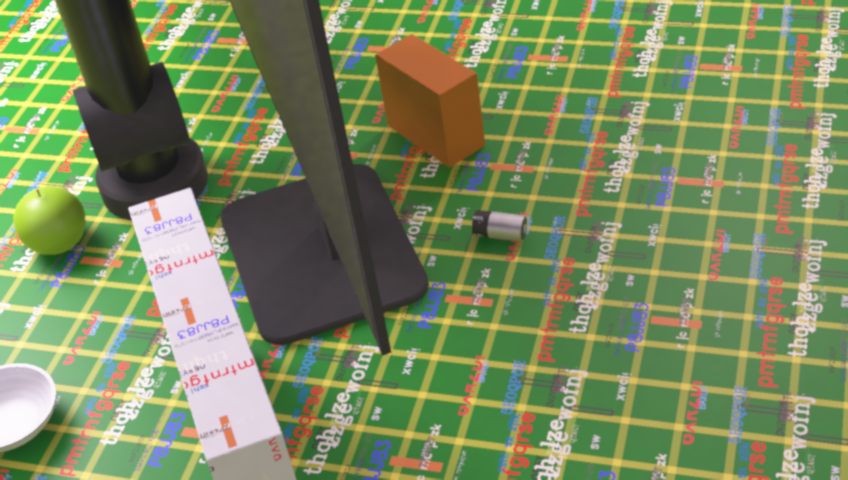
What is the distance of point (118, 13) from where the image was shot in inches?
50.66

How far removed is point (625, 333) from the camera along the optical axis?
1.23 meters

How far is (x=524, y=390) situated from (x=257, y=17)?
15.91 inches

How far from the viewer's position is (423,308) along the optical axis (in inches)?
50.53

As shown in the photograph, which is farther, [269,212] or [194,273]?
[269,212]

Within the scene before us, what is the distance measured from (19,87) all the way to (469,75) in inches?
23.46

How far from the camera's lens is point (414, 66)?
1.41 meters

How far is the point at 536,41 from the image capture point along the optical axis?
1.58 m

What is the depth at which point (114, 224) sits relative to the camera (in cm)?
142.9

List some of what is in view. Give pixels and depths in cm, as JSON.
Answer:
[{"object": "monitor", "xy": [286, 217], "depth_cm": 138.8}, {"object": "box", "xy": [209, 343], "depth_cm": 100.4}]

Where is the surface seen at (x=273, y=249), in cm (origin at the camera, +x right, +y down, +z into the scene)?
(-15.1, 1.0, 135.5)

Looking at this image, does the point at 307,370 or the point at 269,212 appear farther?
the point at 269,212

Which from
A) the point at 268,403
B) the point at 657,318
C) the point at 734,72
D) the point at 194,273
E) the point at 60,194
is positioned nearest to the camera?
the point at 268,403

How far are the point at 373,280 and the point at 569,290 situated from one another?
32.7 cm

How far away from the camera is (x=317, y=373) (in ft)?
4.07

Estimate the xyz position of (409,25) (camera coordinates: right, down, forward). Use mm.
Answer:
(-18, -259, 1634)

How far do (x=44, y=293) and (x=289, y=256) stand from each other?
0.25 m

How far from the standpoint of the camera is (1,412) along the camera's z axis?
4.090 ft
